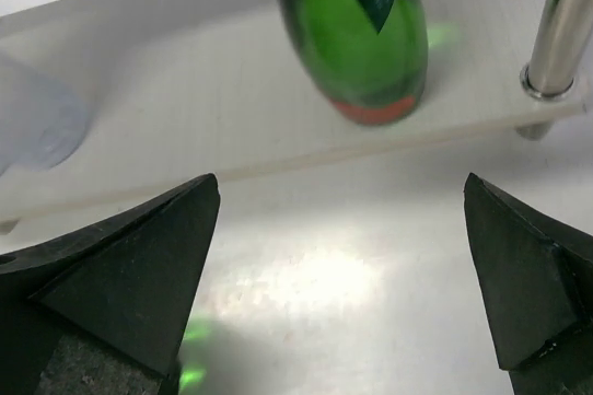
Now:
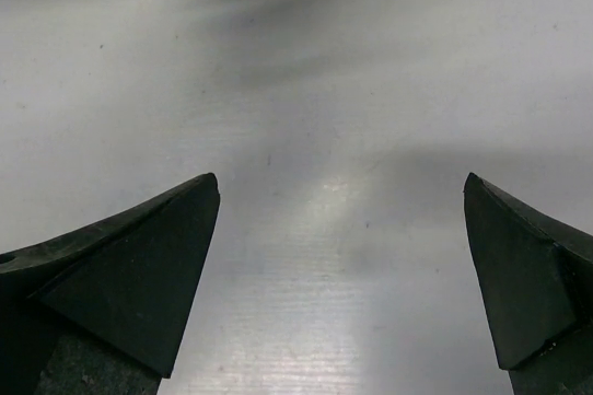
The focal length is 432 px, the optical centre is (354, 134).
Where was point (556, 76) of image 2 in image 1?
out of view
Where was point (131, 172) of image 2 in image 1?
out of view
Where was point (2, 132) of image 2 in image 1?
out of view
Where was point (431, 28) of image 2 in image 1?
hidden
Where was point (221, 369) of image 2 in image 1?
out of view
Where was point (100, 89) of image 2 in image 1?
hidden
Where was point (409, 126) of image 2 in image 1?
out of view
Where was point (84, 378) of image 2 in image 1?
on the gripper
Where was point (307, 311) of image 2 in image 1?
out of view
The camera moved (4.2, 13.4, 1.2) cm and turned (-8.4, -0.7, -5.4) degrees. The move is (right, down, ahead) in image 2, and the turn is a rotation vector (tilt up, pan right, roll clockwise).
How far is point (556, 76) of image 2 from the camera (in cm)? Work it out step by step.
Same point in image 1: out of view, so can't triangulate
Depth by eye ≈ 24.6 cm
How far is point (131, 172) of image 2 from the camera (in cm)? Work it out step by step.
Same point in image 1: out of view, so can't triangulate
Depth by eye ≈ 29.0 cm
